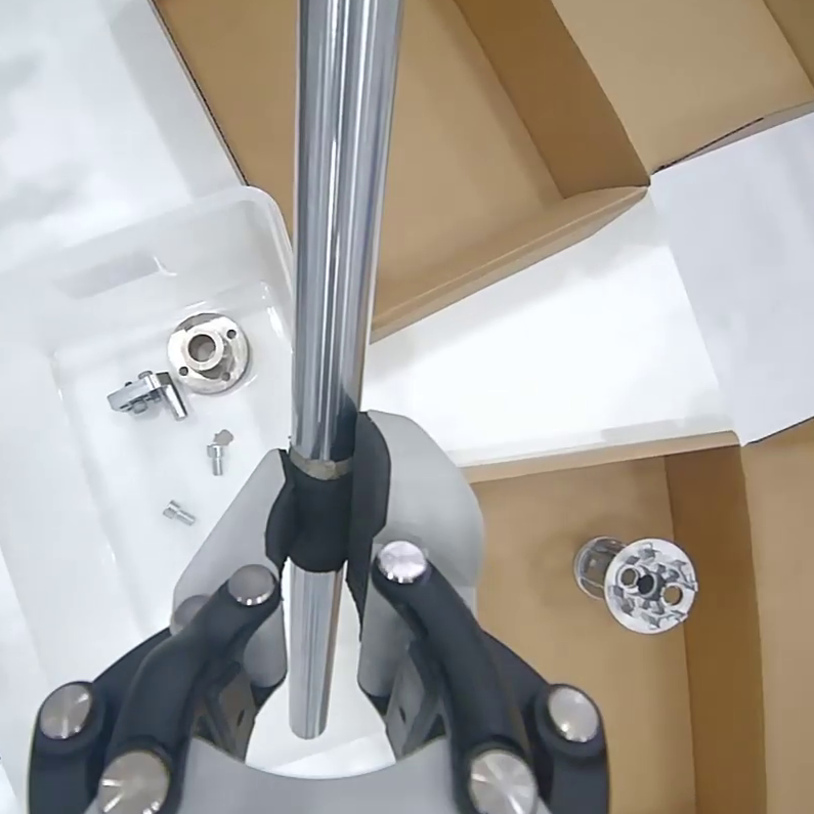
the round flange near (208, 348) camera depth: 34.8 centimetres
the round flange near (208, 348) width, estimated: 5.6 centimetres
